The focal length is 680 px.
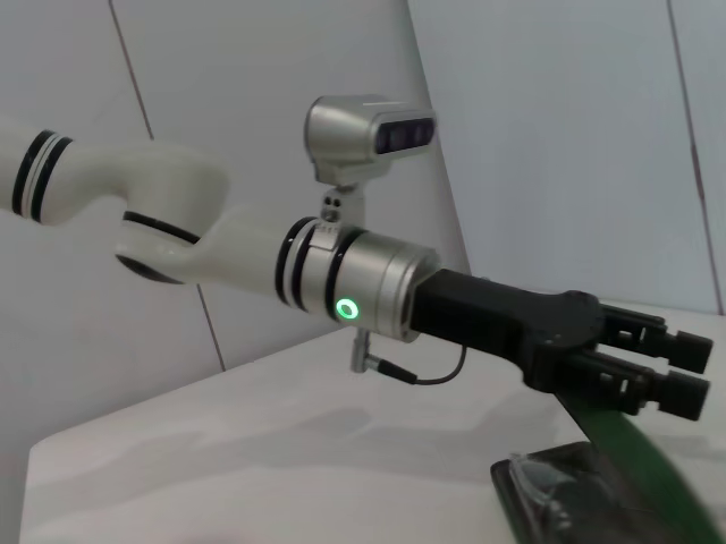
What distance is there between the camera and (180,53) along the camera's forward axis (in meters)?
0.76

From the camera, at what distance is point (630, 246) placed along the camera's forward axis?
677 millimetres

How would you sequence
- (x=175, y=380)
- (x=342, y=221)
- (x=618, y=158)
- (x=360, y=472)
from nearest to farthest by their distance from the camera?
1. (x=342, y=221)
2. (x=360, y=472)
3. (x=618, y=158)
4. (x=175, y=380)

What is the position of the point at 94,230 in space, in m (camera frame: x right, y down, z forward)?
(-0.298, -0.047, 0.747)

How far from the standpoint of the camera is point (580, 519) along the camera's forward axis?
1.165 ft

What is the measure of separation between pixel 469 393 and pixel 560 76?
320 mm

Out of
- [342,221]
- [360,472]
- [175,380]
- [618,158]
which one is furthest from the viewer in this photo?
[175,380]

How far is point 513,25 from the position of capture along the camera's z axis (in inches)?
27.58

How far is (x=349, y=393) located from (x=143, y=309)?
0.27 m

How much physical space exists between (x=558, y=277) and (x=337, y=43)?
38.2 centimetres

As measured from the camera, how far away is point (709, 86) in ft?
1.81

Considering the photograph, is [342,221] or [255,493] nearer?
[342,221]

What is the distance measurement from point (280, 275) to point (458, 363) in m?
0.32

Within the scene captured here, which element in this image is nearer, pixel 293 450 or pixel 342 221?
pixel 342 221

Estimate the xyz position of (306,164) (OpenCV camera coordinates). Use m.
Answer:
(-0.078, -0.134, 0.842)

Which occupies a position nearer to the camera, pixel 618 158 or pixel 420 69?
pixel 618 158

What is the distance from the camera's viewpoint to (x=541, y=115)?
711 millimetres

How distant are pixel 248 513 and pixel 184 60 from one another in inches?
19.79

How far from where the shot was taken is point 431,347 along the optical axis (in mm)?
754

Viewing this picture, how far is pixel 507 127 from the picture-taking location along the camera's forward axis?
0.76 m

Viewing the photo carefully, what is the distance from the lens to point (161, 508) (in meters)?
0.53

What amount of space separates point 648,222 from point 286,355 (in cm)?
44.0

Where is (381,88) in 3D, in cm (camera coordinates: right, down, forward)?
(1.4, -23.3, 86.5)
